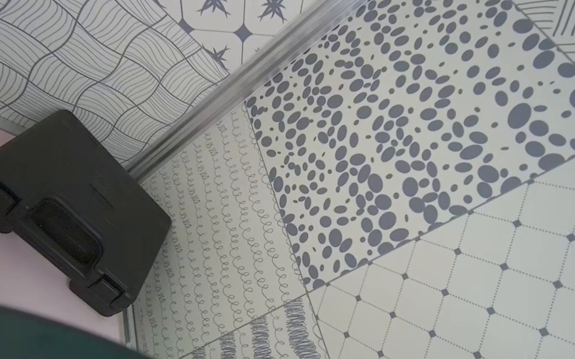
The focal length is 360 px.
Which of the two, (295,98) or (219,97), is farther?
(219,97)

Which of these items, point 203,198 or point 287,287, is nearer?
point 287,287

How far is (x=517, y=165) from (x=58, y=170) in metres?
0.53

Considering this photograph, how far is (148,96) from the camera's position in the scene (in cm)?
57.7

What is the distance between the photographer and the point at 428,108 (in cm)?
44.7

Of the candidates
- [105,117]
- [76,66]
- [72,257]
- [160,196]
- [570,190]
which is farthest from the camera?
[160,196]

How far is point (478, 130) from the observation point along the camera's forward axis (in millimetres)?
409

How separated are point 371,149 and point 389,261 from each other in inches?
5.25

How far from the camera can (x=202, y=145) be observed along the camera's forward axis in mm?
631

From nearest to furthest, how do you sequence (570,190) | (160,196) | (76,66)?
1. (570,190)
2. (76,66)
3. (160,196)

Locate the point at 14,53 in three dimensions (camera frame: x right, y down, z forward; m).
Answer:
(-0.350, -0.149, 0.452)

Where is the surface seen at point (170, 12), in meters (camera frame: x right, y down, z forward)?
(-0.158, -0.204, 0.492)

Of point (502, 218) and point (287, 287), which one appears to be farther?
point (287, 287)

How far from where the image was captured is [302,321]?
432 mm

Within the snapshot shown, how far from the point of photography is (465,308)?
356 mm

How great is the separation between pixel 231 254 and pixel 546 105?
0.40m

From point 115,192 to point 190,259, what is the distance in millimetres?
149

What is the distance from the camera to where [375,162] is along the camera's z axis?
457 mm

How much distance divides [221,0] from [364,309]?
413 mm

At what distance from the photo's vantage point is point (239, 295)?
490 millimetres

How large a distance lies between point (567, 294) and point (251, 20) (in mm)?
479

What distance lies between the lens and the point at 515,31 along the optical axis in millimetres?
430

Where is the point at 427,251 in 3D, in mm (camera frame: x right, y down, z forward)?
(146, 73, 391)
